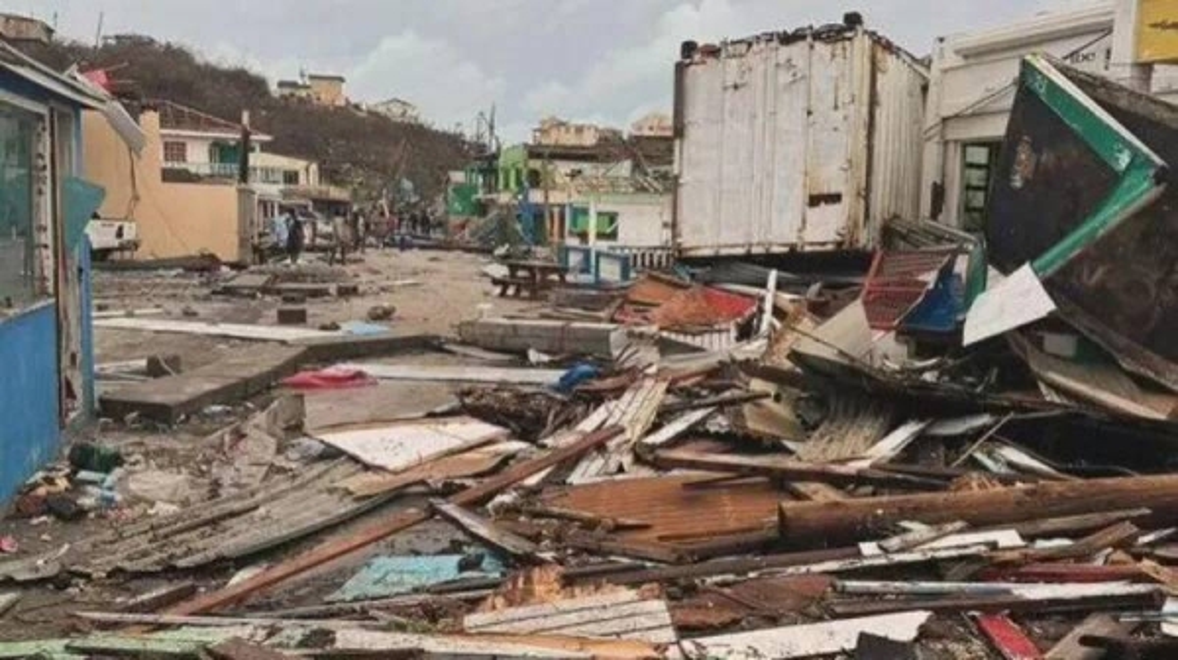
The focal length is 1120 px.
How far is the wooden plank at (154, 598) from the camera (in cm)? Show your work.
Edge pixels: (125, 611), (197, 583)
Actual span ≈ 34.4 cm
Apparent span = √((197 − 125)² + (611 − 583)²) = 77 px
Distance from the camera = focal length × actual span / apparent span = 1120 × 34.4 / 77 = 500.4 cm
